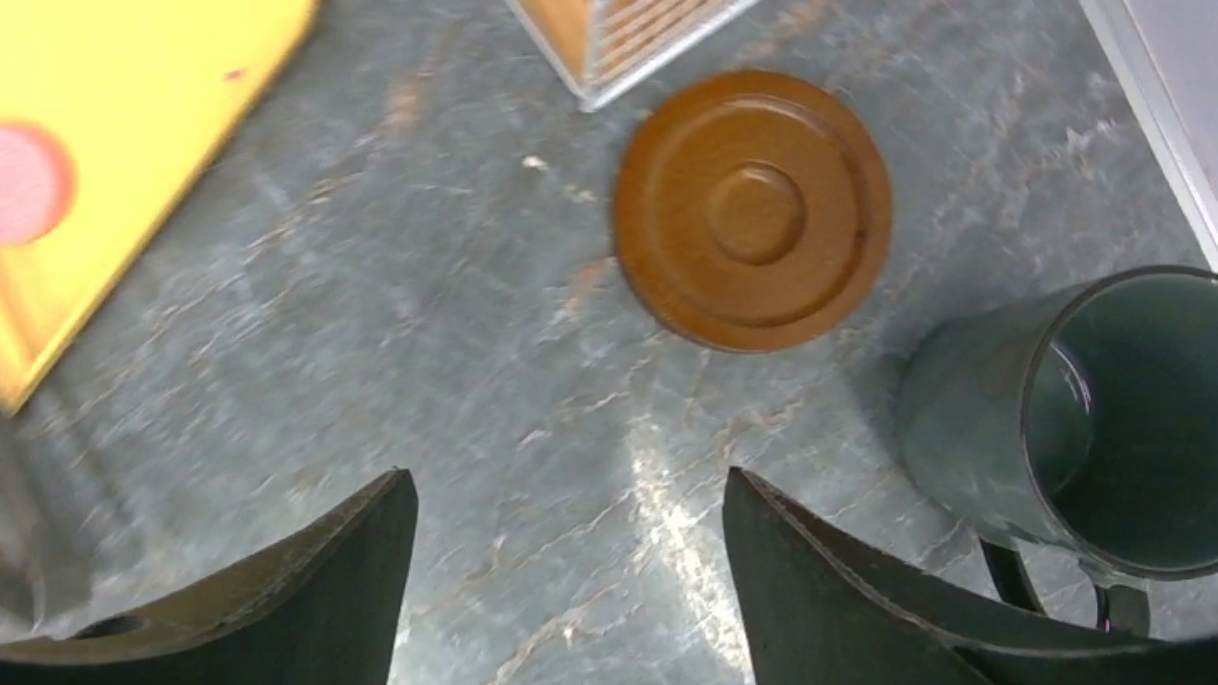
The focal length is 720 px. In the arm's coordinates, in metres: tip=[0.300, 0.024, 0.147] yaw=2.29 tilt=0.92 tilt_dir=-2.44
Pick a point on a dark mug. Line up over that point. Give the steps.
Dark mug: at (1096, 397)
Spot straight below the gripper: (567, 460)
Offset right in the picture: about 0.207 m
Offset up in the picture: about 0.022 m
Picture right, in the arm's axes = (cos(yaw), sin(yaw)) = (cos(2.29), sin(2.29)) = (-0.659, 0.752)
Picture up, in the arm's axes = (-sin(yaw), cos(yaw)) = (-0.752, -0.659)
Move = offset right * picture right + offset up * picture up = 0.207 * (-0.659, 0.752) + 0.022 * (-0.752, -0.659) = (-0.153, 0.141) m
Target = tip + move = (0.300, 0.024) + (-0.153, 0.141) = (0.147, 0.165) m
Distance to move = sqrt((-0.153)^2 + 0.141^2) = 0.208 m
Lined up already (within 0.02 m)? 0.208 >= 0.02, so no
